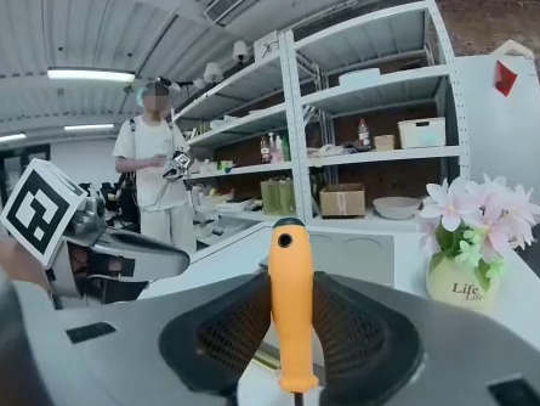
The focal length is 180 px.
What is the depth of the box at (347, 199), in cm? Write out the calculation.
True span ~ 27.7 cm
Endpoints: (320, 201), (364, 199)
Span in pixels = sqrt((364 - 320)**2 + (201 - 199)**2) = 44 px
Distance = focal length * true span / span in pixels = 180 * 27.7 / 44 = 113.3 cm
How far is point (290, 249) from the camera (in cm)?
10.6
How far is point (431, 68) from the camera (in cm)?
70.5
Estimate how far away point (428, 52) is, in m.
1.07
